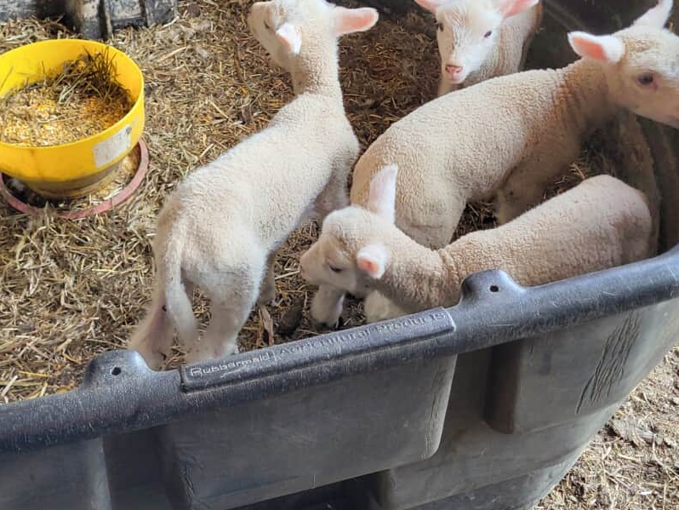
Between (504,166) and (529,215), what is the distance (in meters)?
0.42

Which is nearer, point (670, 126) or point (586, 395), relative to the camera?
point (586, 395)

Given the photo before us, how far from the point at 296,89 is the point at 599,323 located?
150 cm

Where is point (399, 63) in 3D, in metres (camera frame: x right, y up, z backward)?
(0.27, 0.86, -3.40)

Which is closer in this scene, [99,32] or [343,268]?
[343,268]

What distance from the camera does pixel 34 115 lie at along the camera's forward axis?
2717 millimetres

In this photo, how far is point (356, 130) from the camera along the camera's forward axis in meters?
3.08

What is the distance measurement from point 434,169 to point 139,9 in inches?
74.5

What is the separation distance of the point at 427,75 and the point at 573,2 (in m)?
0.68

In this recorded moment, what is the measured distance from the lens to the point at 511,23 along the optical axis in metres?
2.82

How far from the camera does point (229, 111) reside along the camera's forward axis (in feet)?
10.3

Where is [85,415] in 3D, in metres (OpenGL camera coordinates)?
(-0.40, -0.25, -1.18)

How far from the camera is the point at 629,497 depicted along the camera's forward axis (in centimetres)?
220

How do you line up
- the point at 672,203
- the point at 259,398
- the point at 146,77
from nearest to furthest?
the point at 259,398 → the point at 672,203 → the point at 146,77

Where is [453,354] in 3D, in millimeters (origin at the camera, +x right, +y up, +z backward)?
(200, -175, -1331)

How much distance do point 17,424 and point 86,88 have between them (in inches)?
77.3

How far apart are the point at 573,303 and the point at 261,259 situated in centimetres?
92

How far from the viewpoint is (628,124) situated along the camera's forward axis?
2.70m

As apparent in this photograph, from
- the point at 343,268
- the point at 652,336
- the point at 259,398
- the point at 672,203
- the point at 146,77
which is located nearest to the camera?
the point at 259,398

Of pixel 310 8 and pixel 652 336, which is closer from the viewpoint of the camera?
pixel 652 336

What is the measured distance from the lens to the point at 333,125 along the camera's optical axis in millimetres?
2336

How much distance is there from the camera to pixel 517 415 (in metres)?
1.55

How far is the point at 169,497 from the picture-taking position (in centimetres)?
147
